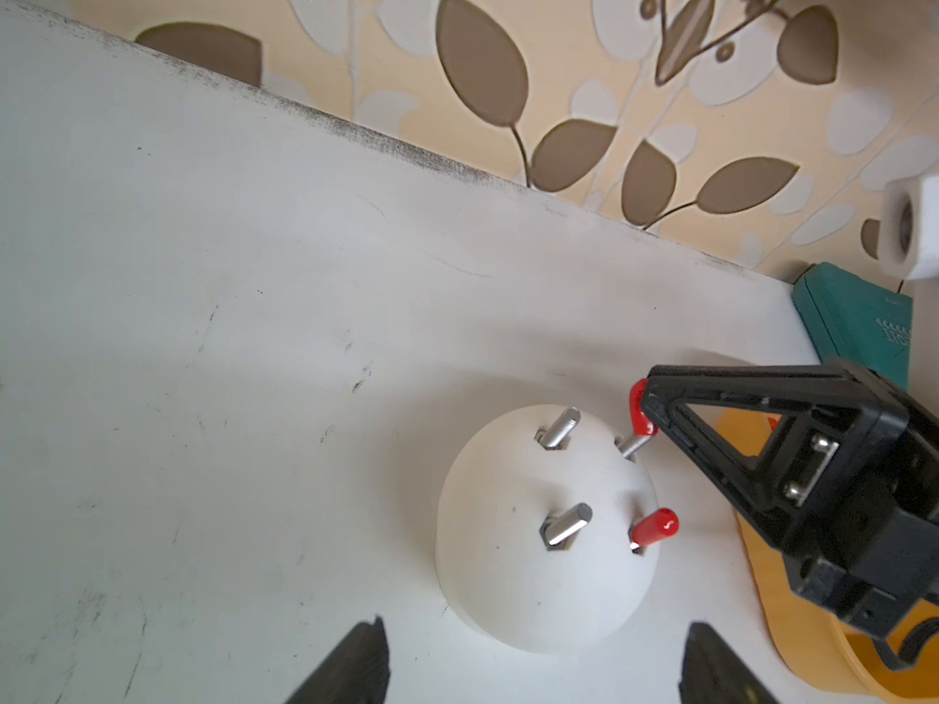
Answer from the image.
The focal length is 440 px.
The protruding screws near (630, 448) is located 130 mm from the end effector's fingertips.
Straight-line range from the fingertips to the white dome near (541, 596): 95 mm.
